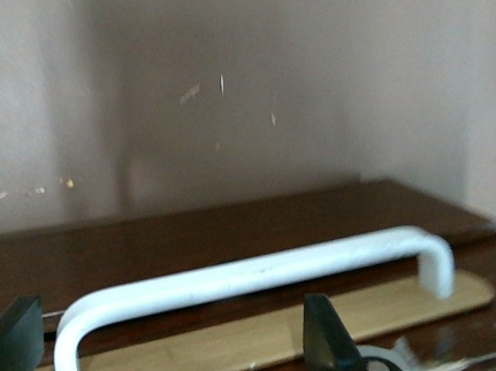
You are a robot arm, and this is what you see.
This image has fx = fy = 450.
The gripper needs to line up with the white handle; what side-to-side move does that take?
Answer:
0.8 cm left
